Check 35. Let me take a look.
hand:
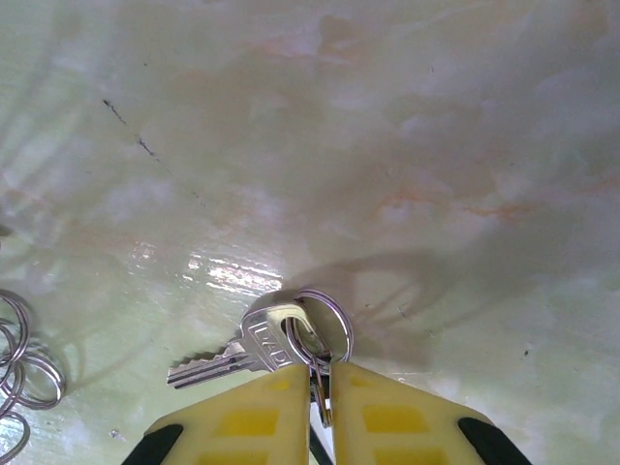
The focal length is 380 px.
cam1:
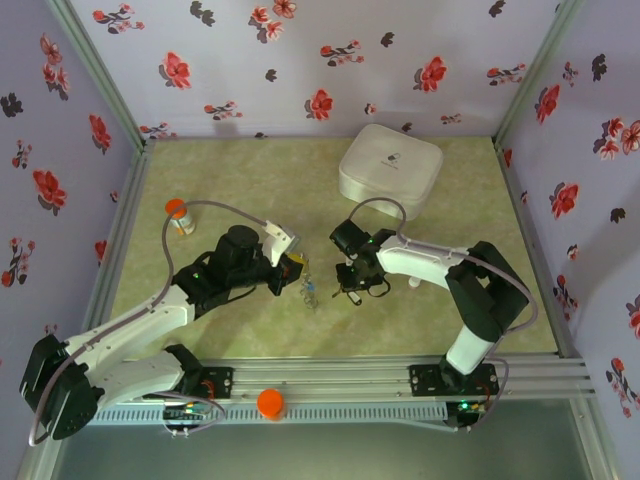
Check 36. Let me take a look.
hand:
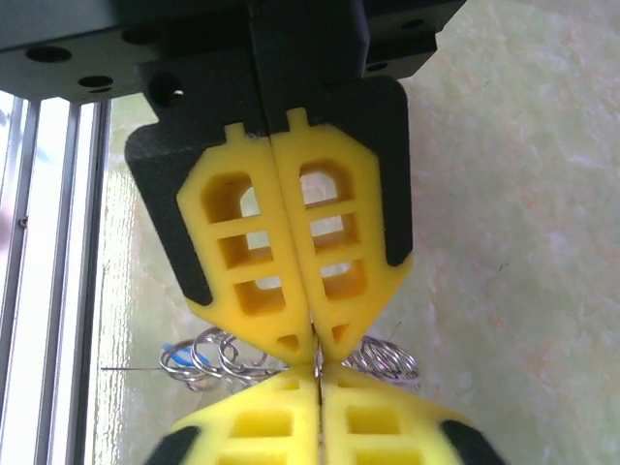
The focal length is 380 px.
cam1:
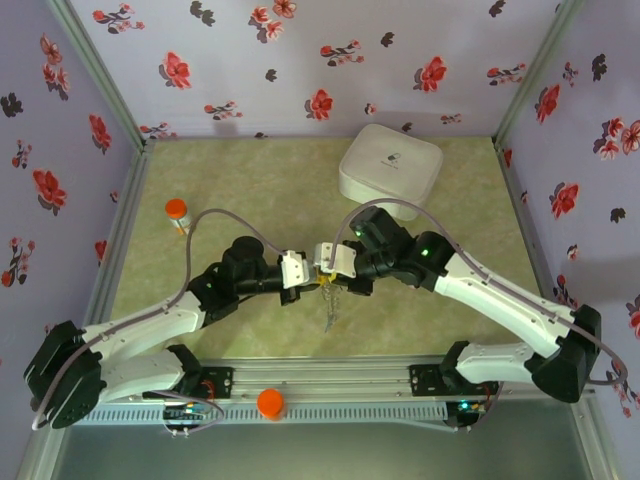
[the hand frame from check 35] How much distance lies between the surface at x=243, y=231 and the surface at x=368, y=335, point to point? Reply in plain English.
4.4 centimetres
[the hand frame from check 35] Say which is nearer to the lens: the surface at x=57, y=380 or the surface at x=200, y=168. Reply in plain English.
Pretty sure it's the surface at x=200, y=168.
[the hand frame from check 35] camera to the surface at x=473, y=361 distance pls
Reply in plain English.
9.9 centimetres, roughly.
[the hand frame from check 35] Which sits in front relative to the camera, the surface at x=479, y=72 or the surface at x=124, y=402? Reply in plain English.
It looks like the surface at x=479, y=72 is nearer.
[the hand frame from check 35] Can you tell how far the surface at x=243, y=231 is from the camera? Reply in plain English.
Around 9.9 centimetres.
